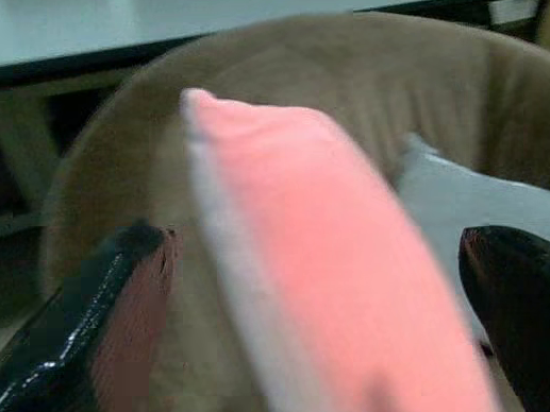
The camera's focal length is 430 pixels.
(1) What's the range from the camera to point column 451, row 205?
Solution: 51.9 cm
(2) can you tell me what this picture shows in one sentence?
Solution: a blurry close-up of a pink and whitish cushion with another pale one behind it on a rounded brown seat, with dark gripper fingers at the sides.
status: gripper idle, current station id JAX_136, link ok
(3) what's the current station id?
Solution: it's JAX_136
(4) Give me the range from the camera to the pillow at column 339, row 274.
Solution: 28.8 cm
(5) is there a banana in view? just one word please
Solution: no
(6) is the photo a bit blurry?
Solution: yes, it looks quite blurry.
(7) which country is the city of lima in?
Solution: peru
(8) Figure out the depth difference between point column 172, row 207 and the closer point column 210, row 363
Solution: 5.4 cm
